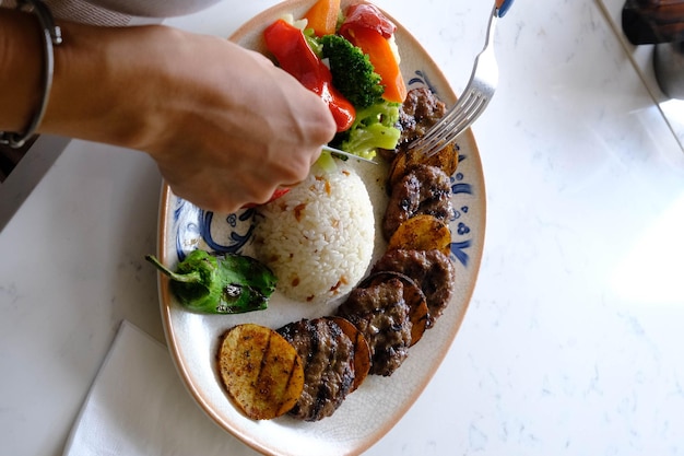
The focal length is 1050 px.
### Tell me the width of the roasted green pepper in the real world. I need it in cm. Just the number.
3.8

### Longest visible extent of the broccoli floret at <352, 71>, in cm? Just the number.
5.6

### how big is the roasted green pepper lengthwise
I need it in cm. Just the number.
8.4

